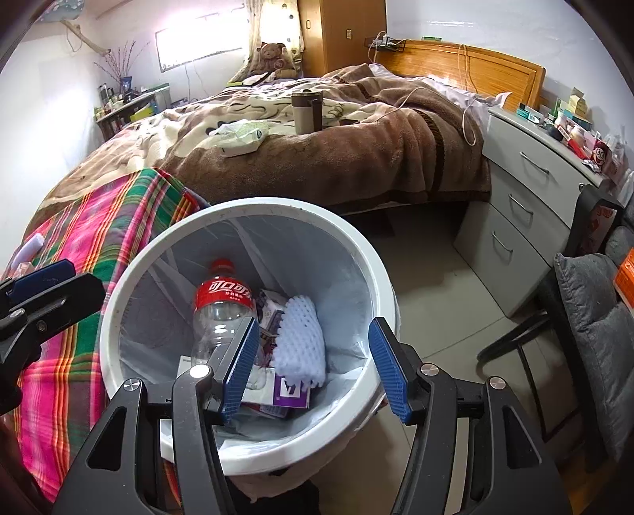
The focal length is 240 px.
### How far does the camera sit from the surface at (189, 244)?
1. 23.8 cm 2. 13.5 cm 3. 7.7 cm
1

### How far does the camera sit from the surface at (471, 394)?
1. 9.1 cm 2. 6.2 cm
2

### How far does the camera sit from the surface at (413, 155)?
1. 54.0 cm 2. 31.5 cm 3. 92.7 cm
1

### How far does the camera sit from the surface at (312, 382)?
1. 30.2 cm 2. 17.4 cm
2

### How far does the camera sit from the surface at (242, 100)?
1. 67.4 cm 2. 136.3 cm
1

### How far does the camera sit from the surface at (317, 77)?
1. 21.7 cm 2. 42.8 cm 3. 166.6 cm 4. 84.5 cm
3

